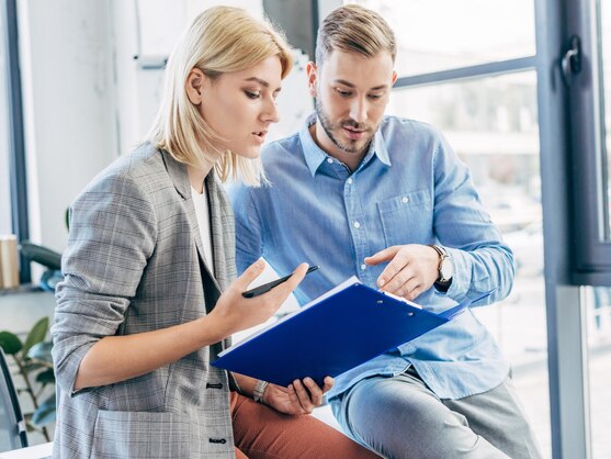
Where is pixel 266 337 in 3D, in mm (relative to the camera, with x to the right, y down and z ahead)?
(-56, 154, 1083)

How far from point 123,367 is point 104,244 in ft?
0.59

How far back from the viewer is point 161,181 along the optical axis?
1203 millimetres

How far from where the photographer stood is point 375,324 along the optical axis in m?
1.16

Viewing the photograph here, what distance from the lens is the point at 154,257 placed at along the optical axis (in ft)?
3.86

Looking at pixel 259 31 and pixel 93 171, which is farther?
pixel 93 171

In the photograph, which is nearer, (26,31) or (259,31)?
(259,31)

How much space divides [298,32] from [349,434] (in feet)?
5.74

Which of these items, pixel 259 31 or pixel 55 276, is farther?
pixel 55 276

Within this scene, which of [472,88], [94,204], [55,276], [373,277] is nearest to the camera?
[94,204]

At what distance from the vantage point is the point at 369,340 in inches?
48.3

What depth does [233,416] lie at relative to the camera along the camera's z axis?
56.1 inches

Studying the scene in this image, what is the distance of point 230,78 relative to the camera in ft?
4.21

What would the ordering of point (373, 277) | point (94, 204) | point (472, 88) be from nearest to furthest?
point (94, 204)
point (373, 277)
point (472, 88)

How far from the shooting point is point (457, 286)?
1.42 metres

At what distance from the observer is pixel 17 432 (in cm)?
182

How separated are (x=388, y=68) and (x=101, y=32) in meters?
1.88

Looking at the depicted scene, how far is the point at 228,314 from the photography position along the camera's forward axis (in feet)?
3.61

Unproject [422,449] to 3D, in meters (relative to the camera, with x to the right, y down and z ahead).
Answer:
(0.20, 0.38, 1.32)

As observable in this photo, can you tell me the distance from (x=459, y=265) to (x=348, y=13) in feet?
1.92

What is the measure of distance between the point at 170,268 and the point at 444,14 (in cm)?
160

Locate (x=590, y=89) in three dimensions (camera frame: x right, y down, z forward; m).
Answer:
(0.74, -0.36, 1.98)

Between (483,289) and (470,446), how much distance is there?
1.05 feet
